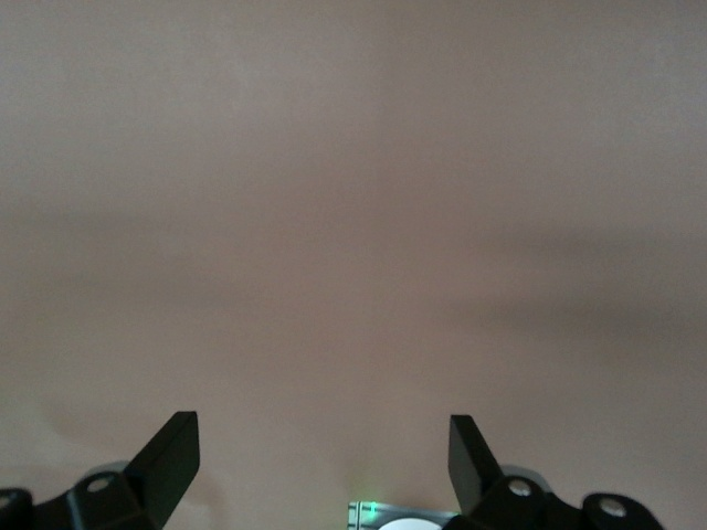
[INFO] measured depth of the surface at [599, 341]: 55.8 cm
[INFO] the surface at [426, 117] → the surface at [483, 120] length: 6.5 cm
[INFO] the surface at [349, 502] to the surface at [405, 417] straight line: 19.0 cm
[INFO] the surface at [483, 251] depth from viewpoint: 54.0 cm
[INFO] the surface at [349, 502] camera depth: 68.8 cm
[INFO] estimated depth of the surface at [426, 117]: 50.1 cm
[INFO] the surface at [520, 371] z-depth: 58.4 cm
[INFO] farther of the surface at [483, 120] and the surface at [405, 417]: The surface at [405, 417]
